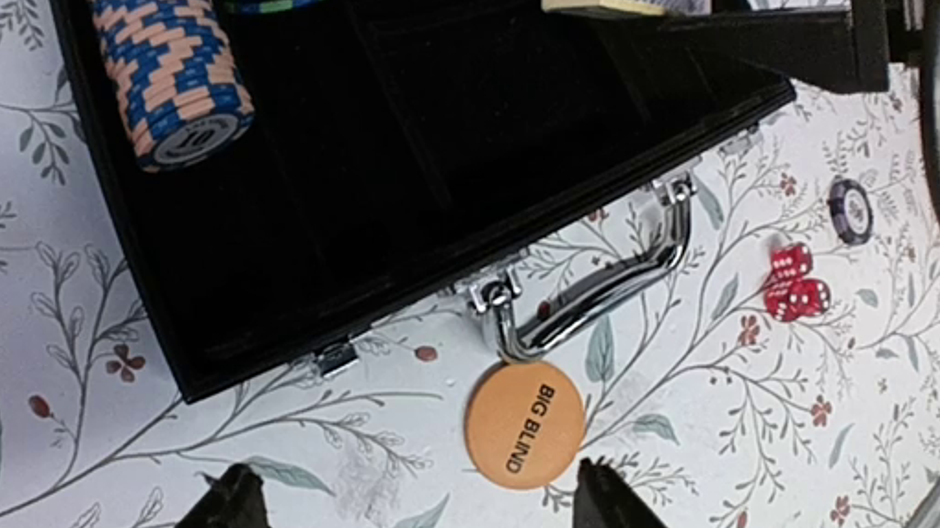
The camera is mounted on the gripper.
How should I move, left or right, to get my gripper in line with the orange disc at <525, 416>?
Should be right.

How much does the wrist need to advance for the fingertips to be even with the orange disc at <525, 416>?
94 mm.

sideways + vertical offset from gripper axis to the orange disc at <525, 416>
You'd move 37 mm right and 82 mm down.

